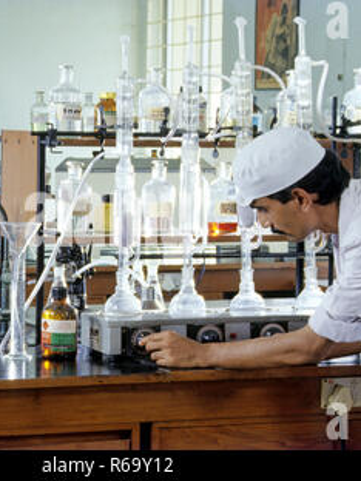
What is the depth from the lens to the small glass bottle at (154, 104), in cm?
287.5
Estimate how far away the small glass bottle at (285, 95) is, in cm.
295.7
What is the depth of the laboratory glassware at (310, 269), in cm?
285.9
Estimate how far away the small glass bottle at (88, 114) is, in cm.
309.6
